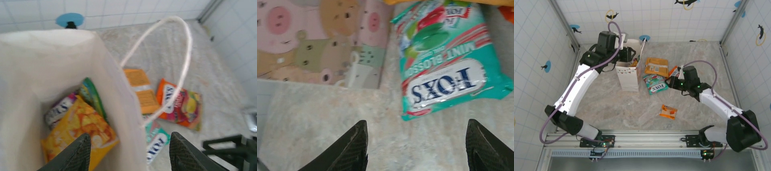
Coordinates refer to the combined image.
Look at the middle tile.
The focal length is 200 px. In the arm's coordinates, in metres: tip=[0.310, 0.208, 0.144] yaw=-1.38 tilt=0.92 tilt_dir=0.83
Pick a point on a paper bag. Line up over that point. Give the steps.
Paper bag: pixel (310, 12)
Going straight down, the gripper lands at: (500, 118)
Gap right in the image ~ -0.148 m
Gap up in the image ~ 0.111 m
Image right, in the arm's axes = (cos(yaw), sin(yaw)) = (cos(-1.38), sin(-1.38)) = (0.190, -0.982)
Image up, in the arm's axes = (-sin(yaw), cos(yaw)) = (0.982, 0.190)
Move = gap right * image right + gap up * image up = -0.148 * (0.190, -0.982) + 0.111 * (0.982, 0.190) = (0.081, 0.166) m
New position = tip + move = (0.310, 0.208) + (0.081, 0.166) = (0.391, 0.374) m
Distance to move = sqrt(0.081**2 + 0.166**2) = 0.185 m
Lined up before moving (within 0.02 m)? 0.185 >= 0.02, so no
